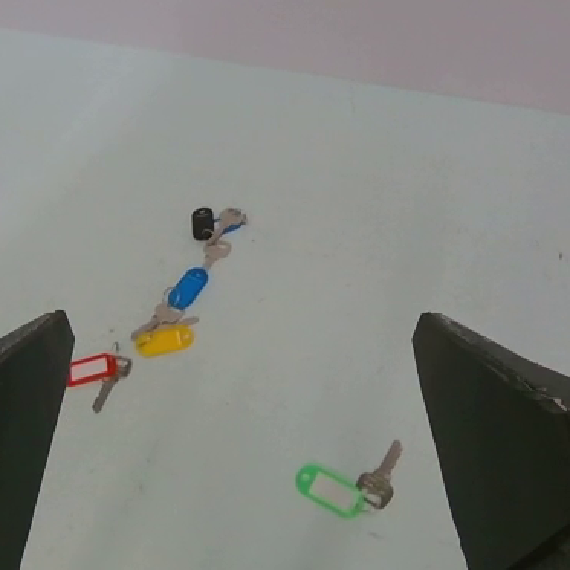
[request] Which way, left or right in the camera view, would the green-tagged key seen at [326, 488] need to slide to close the horizontal gap with the yellow-tagged key seen at [170, 340]?
[a] left [b] right
[reply] a
[request] Would the green-tagged key seen at [326, 488] have to shift left in the image to move horizontally toward the yellow-tagged key seen at [170, 340]?
[a] no [b] yes
[reply] b
[request] A person stands in front of the camera, facing it. Which of their hands, right or left, is nearer to the red tag seen at [95, 367]?
[a] left [b] right
[reply] b
